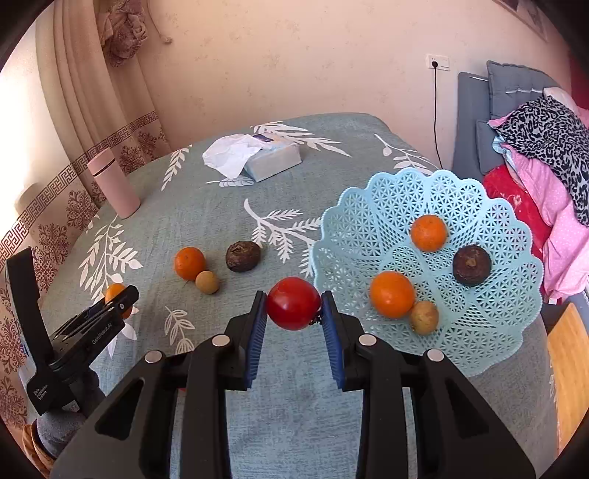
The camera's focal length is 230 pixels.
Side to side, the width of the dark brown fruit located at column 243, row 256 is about 4 centimetres.
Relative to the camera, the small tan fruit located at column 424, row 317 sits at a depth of 15 centimetres.
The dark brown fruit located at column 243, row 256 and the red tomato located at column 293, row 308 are 14 centimetres apart.
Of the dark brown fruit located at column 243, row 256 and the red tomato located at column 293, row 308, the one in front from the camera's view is the red tomato.
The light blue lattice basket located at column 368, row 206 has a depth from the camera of 23 centimetres.
